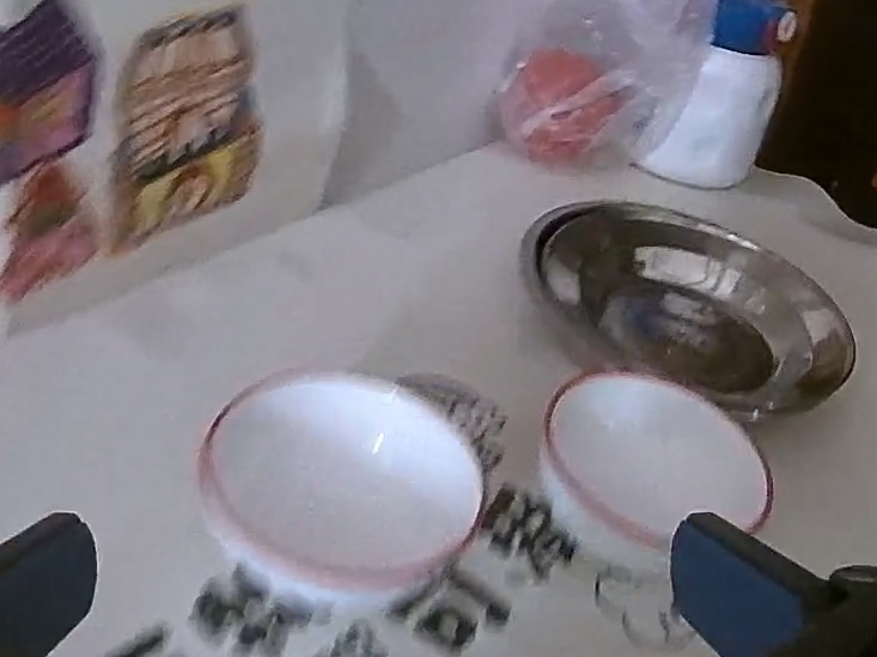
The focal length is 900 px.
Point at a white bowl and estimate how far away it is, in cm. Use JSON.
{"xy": [336, 484], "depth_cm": 29.4}
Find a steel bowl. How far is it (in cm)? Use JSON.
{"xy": [649, 289], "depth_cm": 44.0}
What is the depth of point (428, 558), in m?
0.250
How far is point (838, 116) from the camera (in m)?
0.794
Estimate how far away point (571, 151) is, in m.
0.540
